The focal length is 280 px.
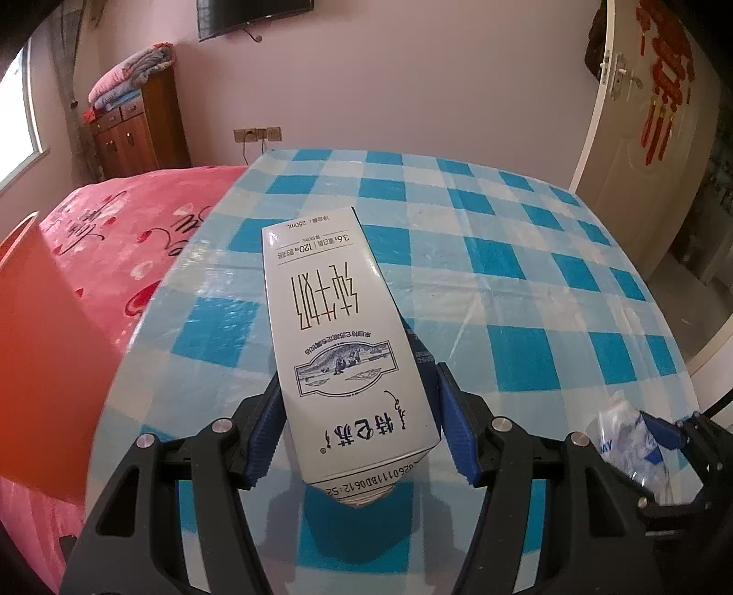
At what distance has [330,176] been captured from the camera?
1.136 ft

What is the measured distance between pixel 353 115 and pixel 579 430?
1.53 m

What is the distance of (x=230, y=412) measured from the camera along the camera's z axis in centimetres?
14.5

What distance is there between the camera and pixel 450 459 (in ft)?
0.44

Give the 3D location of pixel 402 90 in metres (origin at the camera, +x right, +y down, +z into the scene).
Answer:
(0.190, -1.011, 1.082)

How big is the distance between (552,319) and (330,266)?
0.653 ft

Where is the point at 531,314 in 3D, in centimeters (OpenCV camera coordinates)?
(14.3, 1.3, 20.7)

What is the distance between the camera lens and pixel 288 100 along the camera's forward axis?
1.22 metres

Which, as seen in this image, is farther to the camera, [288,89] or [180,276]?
[288,89]

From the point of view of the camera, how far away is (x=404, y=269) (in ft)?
0.76

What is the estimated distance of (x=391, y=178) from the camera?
0.35 m

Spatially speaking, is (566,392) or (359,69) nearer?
(566,392)

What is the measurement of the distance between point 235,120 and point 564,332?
6.114 feet

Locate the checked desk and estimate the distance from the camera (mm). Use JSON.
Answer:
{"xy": [527, 256], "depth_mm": 259}

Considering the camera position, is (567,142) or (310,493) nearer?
(310,493)

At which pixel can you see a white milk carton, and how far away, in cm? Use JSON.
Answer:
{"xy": [339, 330], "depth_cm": 11.2}

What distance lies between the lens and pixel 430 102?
1.10 metres

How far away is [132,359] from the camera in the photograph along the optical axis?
0.15 m

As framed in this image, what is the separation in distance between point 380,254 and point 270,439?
0.614ft
